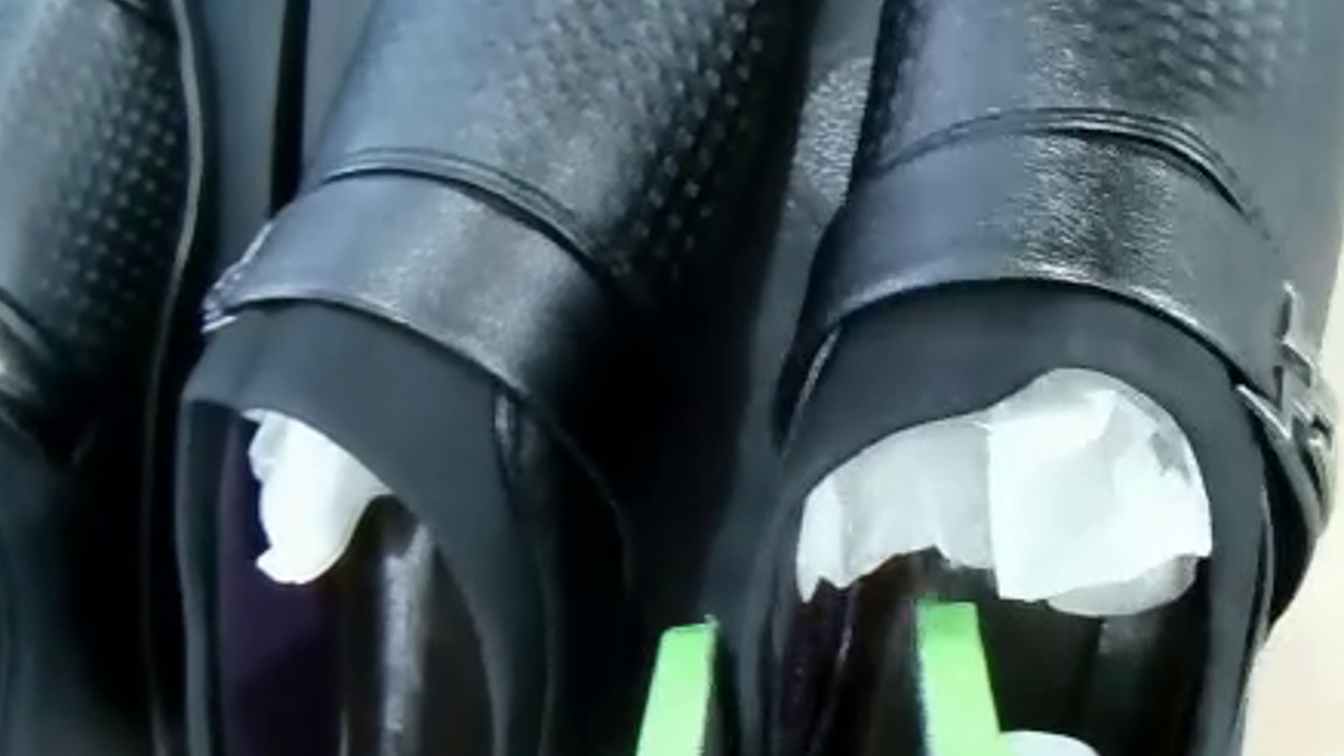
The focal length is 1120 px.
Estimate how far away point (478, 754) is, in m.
0.199
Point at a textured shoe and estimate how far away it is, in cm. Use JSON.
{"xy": [1099, 185], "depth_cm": 13.7}
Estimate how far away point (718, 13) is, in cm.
18.1
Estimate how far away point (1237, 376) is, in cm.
13.0
